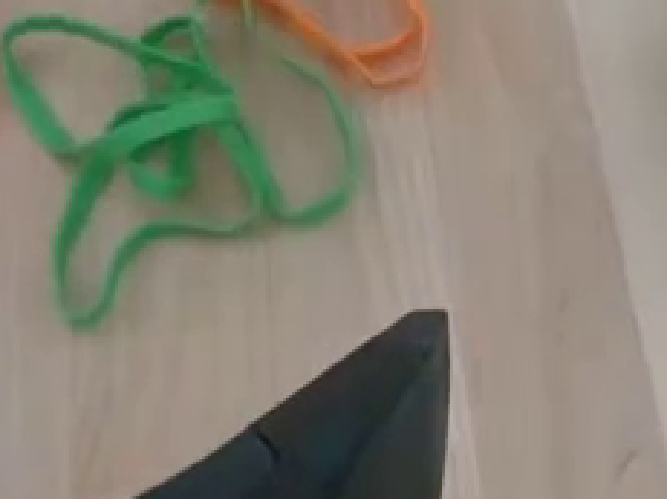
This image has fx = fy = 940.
distant one of pixel column 590, row 62, pixel column 578, row 399:
Pixel column 590, row 62
distant one of pixel column 67, row 33, pixel column 610, row 301:
Pixel column 67, row 33
camera range to pixel column 379, row 96:
267 millimetres
